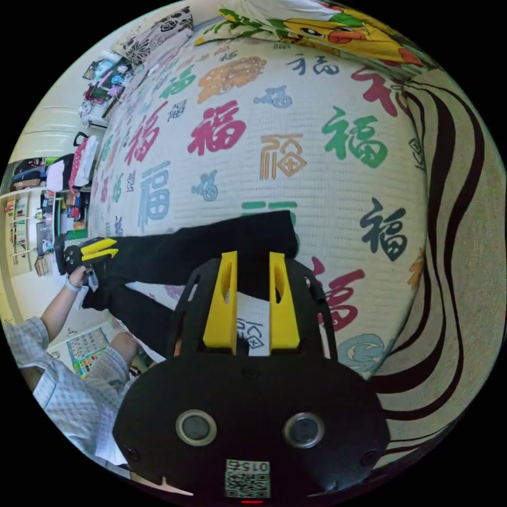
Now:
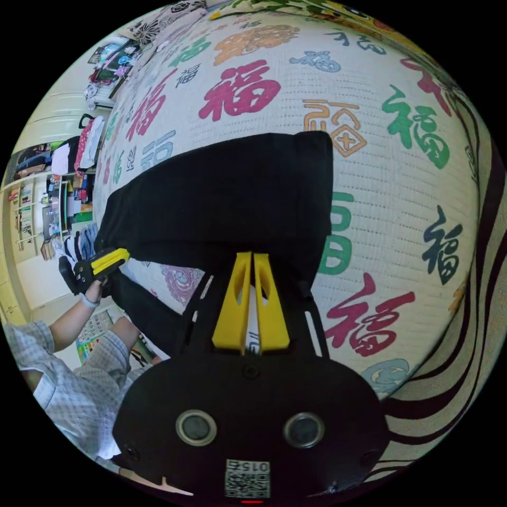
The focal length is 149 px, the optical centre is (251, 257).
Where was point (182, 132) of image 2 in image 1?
[175, 163]
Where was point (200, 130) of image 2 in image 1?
[189, 162]
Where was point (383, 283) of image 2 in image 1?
[330, 264]
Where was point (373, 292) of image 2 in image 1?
[323, 271]
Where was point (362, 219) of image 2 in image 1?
[304, 218]
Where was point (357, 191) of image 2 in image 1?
[299, 199]
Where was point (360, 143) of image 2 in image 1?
[301, 164]
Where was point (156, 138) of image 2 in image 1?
[153, 166]
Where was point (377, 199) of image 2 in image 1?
[315, 203]
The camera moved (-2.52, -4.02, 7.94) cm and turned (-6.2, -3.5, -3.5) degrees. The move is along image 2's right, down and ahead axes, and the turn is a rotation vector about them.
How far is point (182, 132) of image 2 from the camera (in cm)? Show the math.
In image 1: (175, 163)
Lens distortion: too large to triangulate
Estimated depth ≈ 21.6 cm
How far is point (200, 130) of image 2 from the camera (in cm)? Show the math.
In image 1: (189, 162)
Lens distortion: too large to triangulate
Estimated depth ≈ 20.1 cm
